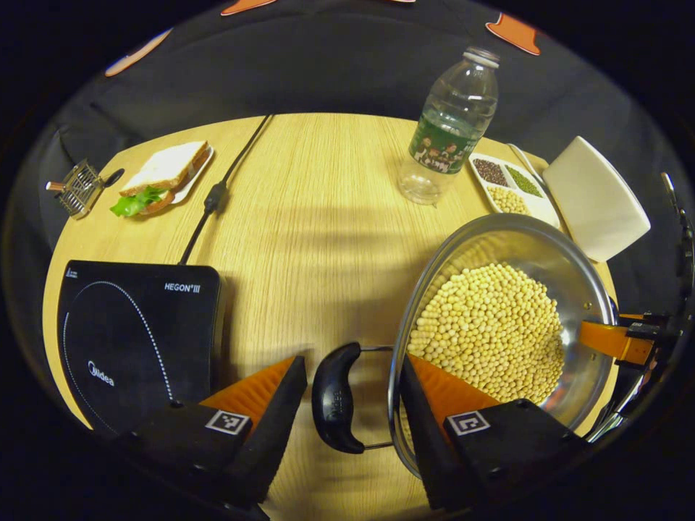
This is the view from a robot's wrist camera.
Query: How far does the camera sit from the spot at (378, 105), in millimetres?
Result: Around 367 mm.
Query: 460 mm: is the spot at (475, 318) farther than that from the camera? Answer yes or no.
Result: No.
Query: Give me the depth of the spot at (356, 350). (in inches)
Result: Around 5.3 in.
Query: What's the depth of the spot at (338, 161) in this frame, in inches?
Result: Around 11.3 in.
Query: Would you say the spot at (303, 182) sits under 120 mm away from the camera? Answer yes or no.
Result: No.
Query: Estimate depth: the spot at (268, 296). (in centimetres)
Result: Around 19.4 cm.
